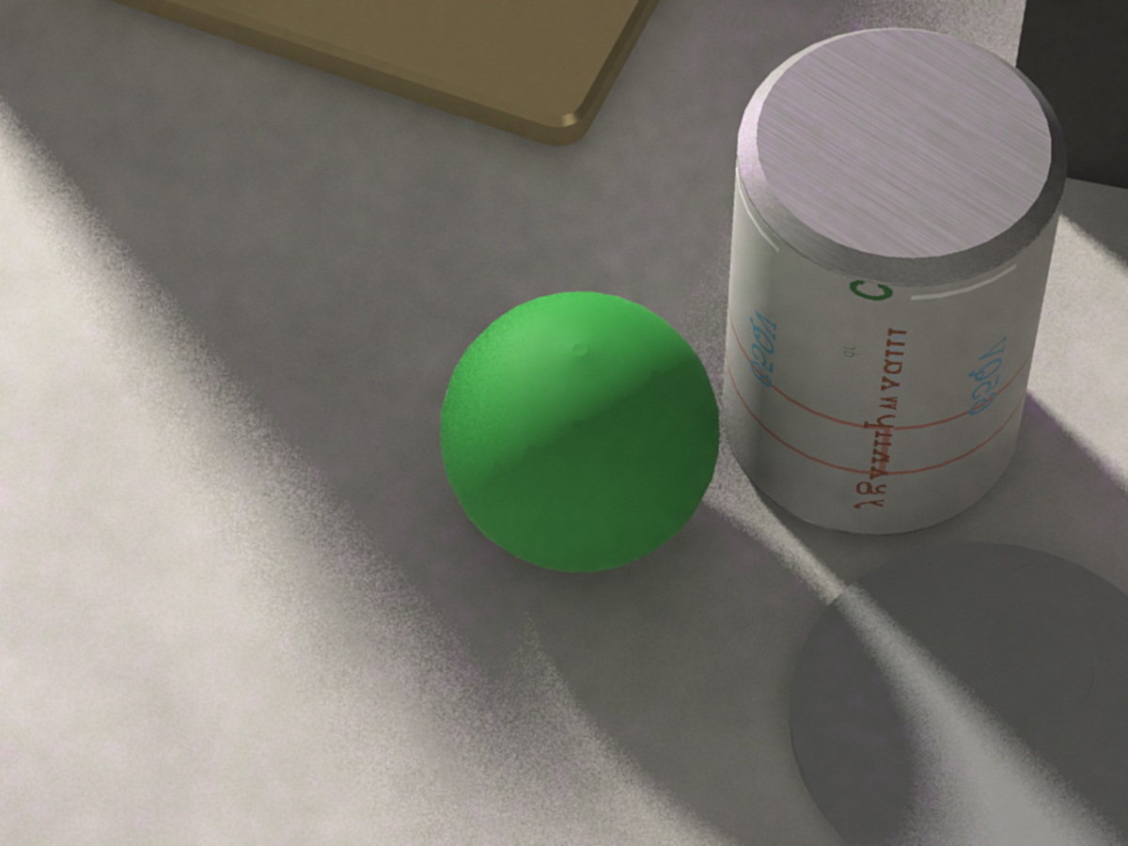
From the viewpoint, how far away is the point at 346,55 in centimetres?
89.4

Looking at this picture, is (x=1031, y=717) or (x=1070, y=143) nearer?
(x=1031, y=717)

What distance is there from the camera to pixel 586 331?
2.535 ft

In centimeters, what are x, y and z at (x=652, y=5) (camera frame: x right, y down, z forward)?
(2.4, -11.4, 91.1)

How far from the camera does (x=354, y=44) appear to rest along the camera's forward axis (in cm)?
89.4

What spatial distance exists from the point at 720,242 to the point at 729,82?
55mm

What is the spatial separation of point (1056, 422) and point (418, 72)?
0.635 feet

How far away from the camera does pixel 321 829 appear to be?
0.77 m

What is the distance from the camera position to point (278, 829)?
30.48 inches

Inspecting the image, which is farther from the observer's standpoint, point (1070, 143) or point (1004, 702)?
point (1070, 143)

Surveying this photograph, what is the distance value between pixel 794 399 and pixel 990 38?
0.576 feet

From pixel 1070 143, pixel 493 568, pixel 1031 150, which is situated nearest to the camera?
pixel 1031 150

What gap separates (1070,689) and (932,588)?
0.04m

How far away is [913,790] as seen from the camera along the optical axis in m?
0.78

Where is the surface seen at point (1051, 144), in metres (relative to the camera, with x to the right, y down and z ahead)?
(0.109, -0.062, 0.747)

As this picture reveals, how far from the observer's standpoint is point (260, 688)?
0.80m

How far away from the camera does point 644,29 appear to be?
2.995ft
